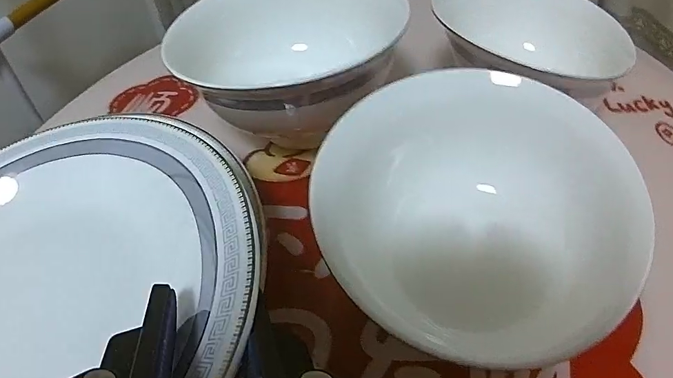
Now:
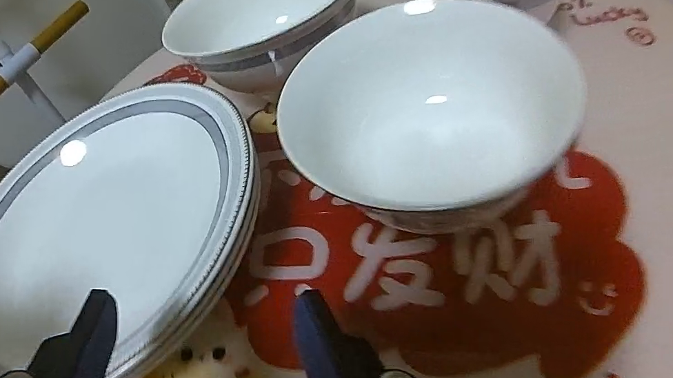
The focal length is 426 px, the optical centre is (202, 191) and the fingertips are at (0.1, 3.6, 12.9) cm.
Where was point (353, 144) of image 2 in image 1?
[385, 229]
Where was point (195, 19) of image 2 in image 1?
[199, 34]
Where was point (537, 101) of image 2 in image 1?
[598, 220]
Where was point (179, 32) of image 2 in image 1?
[178, 46]
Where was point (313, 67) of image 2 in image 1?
[358, 128]
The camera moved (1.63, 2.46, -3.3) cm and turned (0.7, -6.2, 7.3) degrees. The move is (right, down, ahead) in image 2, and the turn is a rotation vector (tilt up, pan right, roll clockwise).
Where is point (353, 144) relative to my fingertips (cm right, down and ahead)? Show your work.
Match in image 1: (385, 229)
Lens distortion: small
Without the rotation = (385, 229) rotated by (-0.7, 6.2, -7.3) degrees = (447, 209)
Shift in x = 447 - 353 = 94 px
Pixels from centre = 447 - 202 = 245 px
Depth = (focal length * move right - pixels from centre * move ahead) / shift = (426 * 1.63 - 245 * (-3.3)) / 94 = (694.38 - (-808.5)) / 94 = 1502.88 / 94 = 16.0 cm
Right of the camera: about 6.0 cm
Down from the camera: about -1.9 cm
From the fingertips = (right, down, depth) - fingertips = (6.0, -1.9, 16.0) - (0.1, 3.6, 12.9) = (5.9, -5.5, 3.1) cm
If I closed now, would that point be between the fingertips? no
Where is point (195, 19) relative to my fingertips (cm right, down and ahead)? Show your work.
Match in image 1: (199, 34)
Lens distortion: small
Without the rotation = (199, 34) rotated by (-0.7, 6.2, -7.3) degrees = (225, 38)
Shift in x = 225 - 195 = 30 px
Pixels from centre = 225 - 202 = 23 px
Depth = (focal length * move right - pixels from centre * move ahead) / shift = (426 * 1.63 - 23 * (-3.3)) / 30 = (694.38 - (-75.9)) / 30 = 770.28 / 30 = 25.7 cm
Right of the camera: about -0.4 cm
Down from the camera: about -11.1 cm
From the fingertips = (right, down, depth) - fingertips = (-0.4, -11.1, 25.7) - (0.1, 3.6, 12.9) = (-0.5, -14.7, 12.8) cm
If I closed now, would that point be between the fingertips? no
